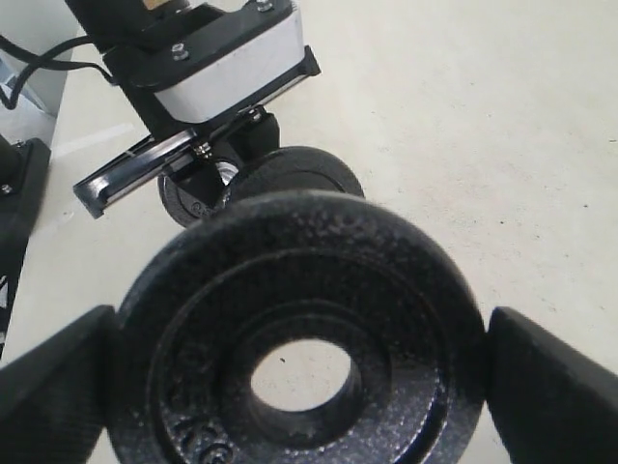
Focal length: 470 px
lens-to-point at [496, 175] distance:
388 millimeters
range to the point at [597, 154]:
379 millimeters
camera-to-point at [549, 262] distance:
332 millimeters
depth reading for the point at [92, 330]:
102 millimeters
